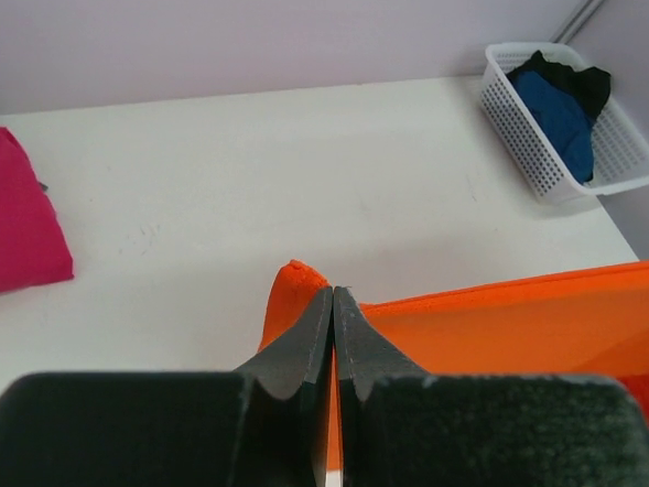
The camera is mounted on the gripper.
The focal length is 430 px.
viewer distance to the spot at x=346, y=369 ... 7.8 centimetres
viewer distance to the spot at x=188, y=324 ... 54.3 centimetres
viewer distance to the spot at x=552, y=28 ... 87.9 centimetres
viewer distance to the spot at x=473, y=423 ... 3.0 centimetres
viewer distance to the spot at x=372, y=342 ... 9.4 centimetres
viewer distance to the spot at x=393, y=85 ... 84.1 centimetres
